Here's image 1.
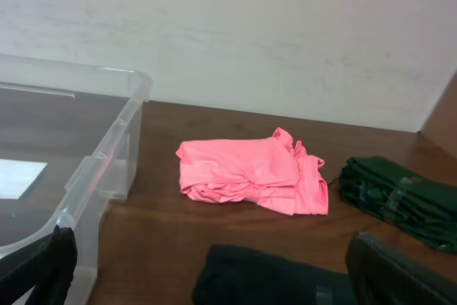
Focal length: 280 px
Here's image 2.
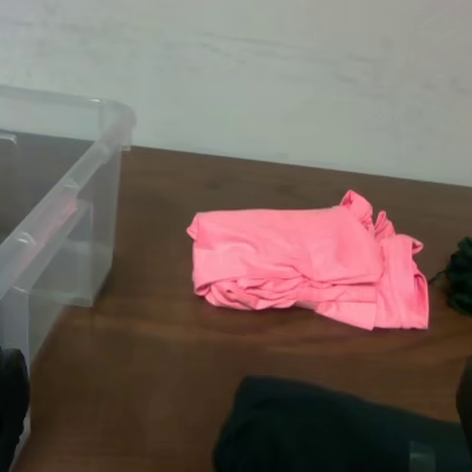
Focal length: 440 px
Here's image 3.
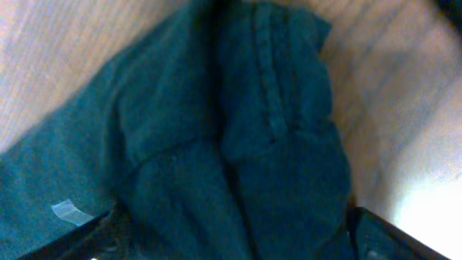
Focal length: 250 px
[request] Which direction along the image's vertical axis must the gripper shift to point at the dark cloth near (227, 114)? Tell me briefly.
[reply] Go up to aim at the dark cloth near (227, 114).
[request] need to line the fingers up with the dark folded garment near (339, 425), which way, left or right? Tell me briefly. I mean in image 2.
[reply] Right.
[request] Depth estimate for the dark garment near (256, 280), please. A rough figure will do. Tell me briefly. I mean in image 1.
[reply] About 0.24 m.
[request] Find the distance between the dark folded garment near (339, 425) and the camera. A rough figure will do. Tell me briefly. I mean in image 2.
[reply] About 0.25 m from the camera.
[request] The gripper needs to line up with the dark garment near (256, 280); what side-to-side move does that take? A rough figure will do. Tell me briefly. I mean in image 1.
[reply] It comes to 0.04 m right.
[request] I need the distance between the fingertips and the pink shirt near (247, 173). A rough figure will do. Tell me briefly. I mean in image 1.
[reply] Around 0.27 m, I'd say.
